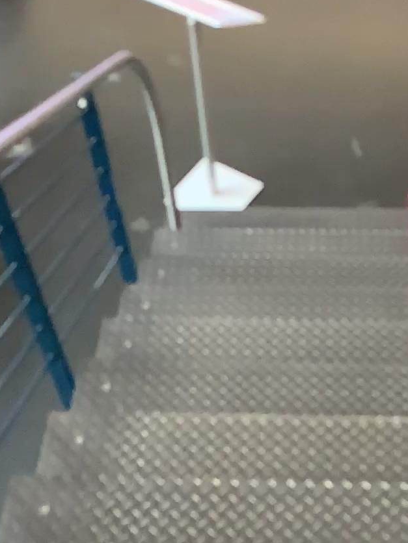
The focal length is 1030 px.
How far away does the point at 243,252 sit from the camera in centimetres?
402

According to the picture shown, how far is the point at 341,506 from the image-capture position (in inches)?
90.5

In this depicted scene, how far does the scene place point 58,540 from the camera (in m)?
2.27

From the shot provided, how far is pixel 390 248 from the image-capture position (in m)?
3.99

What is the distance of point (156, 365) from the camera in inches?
122

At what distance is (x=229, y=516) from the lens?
2.30 metres

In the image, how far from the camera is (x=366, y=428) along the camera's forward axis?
2614 mm

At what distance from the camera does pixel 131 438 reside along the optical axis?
2.67m

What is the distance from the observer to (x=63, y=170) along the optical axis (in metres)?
4.75

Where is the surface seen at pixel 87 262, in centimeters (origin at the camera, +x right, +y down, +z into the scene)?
(-47, -3, 430)
